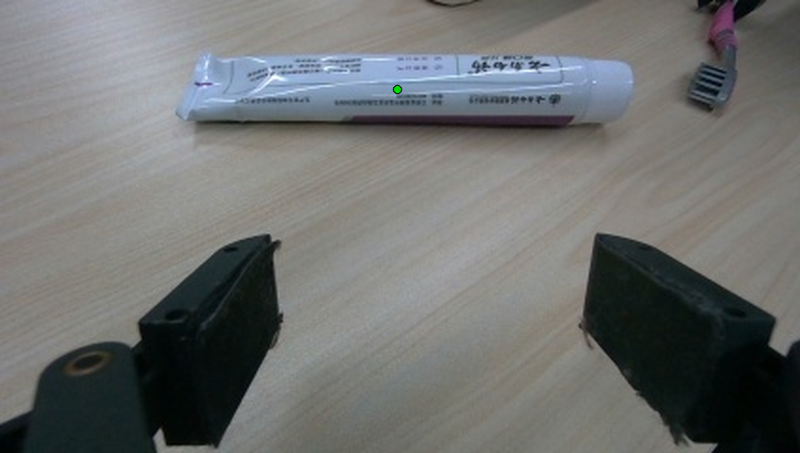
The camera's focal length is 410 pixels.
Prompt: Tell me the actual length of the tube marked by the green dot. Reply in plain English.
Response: Tip to tip, the tube marked by the green dot measures about 20.0 cm.

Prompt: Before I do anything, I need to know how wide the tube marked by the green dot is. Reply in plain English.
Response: The tube marked by the green dot is approximately 3.1 cm in width.

